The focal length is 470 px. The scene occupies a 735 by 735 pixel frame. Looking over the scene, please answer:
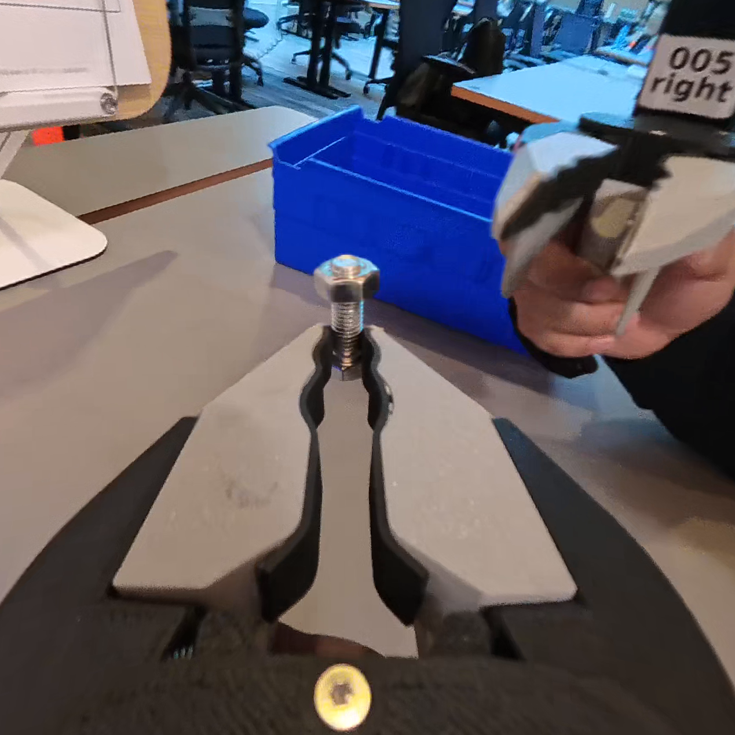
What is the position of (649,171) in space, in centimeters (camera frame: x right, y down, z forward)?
(11.9, -8.3, 20.4)

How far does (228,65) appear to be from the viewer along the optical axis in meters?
2.878

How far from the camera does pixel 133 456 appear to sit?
0.246 metres

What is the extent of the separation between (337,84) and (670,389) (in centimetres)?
522.6

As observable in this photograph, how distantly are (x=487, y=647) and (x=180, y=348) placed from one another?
0.298m

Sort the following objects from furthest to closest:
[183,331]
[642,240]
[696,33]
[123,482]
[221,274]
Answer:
1. [221,274]
2. [183,331]
3. [696,33]
4. [642,240]
5. [123,482]

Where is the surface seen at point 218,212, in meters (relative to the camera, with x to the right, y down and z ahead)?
(-0.156, -0.160, 0.478)

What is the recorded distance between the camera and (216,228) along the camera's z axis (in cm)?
45.2

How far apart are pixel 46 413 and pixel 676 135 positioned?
334 mm

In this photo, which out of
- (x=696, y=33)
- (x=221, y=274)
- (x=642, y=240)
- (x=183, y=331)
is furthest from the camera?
(x=221, y=274)

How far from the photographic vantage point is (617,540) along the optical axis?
0.072 m

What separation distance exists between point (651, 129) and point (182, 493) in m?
0.233

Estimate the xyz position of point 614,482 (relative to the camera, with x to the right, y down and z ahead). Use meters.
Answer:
(0.162, 0.076, 0.316)

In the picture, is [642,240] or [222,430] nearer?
[222,430]

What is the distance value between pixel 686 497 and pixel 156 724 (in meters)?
0.363

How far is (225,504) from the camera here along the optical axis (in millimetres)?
75

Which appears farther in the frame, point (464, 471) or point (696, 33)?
point (696, 33)

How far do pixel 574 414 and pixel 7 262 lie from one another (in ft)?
1.445

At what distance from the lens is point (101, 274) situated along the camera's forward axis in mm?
358

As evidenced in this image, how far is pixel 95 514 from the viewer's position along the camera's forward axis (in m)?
0.072

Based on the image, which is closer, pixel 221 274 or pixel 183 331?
pixel 183 331

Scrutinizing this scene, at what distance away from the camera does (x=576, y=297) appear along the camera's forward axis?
0.764 feet

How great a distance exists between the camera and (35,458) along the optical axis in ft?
0.758
